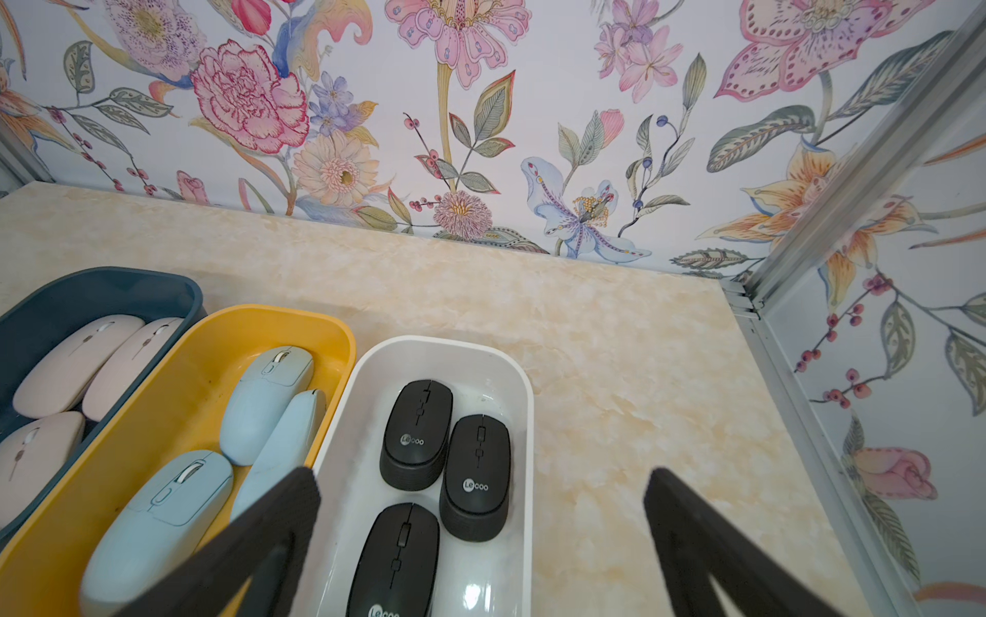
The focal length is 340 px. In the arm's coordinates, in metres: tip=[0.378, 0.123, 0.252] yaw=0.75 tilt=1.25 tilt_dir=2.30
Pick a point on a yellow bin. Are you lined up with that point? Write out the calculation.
Yellow bin: pixel (169, 420)
Going straight down, the gripper lands at: (464, 603)
Error right in the picture ≈ -0.271 m
Error up in the picture ≈ 0.110 m
Picture right, in the arm's axes = (cos(yaw), sin(yaw)) = (cos(0.75), sin(0.75)) = (0.732, 0.682)
Picture up, in the arm's axes = (-sin(yaw), cos(yaw)) = (-0.682, 0.732)
Move = error right · picture right + error up · picture up = -0.271 · (0.732, 0.682) + 0.110 · (-0.682, 0.732) = (-0.273, -0.104) m
New position = tip + move = (0.378, 0.123) + (-0.273, -0.104) = (0.105, 0.019) m
Distance to move = √((-0.273)² + (-0.104)²) = 0.292 m
Lined up (within 0.02 m)? 0.292 ≥ 0.02, so no
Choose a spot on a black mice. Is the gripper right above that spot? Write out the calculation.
Black mice: pixel (398, 558)
Going straight down, the gripper lands at: (464, 603)
Error right in the picture ≈ -0.052 m
Error up in the picture ≈ 0.021 m
Picture right, in the arm's axes = (cos(yaw), sin(yaw)) = (cos(0.75), sin(0.75)) = (0.732, 0.682)
Picture up, in the arm's axes = (-sin(yaw), cos(yaw)) = (-0.682, 0.732)
Move = error right · picture right + error up · picture up = -0.052 · (0.732, 0.682) + 0.021 · (-0.682, 0.732) = (-0.052, -0.020) m
New position = tip + move = (0.378, 0.123) + (-0.052, -0.020) = (0.326, 0.103) m
Distance to move = √((-0.052)² + (-0.020)²) = 0.056 m
Lined up (within 0.02 m)? 0.056 ≥ 0.02, so no
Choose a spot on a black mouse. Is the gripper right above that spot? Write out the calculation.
Black mouse: pixel (416, 435)
Going straight down, the gripper lands at: (464, 603)
Error right in the picture ≈ -0.050 m
Error up in the picture ≈ 0.106 m
Picture right, in the arm's axes = (cos(yaw), sin(yaw)) = (cos(0.75), sin(0.75)) = (0.732, 0.682)
Picture up, in the arm's axes = (-sin(yaw), cos(yaw)) = (-0.682, 0.732)
Move = error right · picture right + error up · picture up = -0.050 · (0.732, 0.682) + 0.106 · (-0.682, 0.732) = (-0.109, 0.043) m
New position = tip + move = (0.378, 0.123) + (-0.109, 0.043) = (0.269, 0.166) m
Distance to move = √((-0.109)² + 0.043²) = 0.117 m
Lined up (within 0.02 m)? 0.117 ≥ 0.02, so no
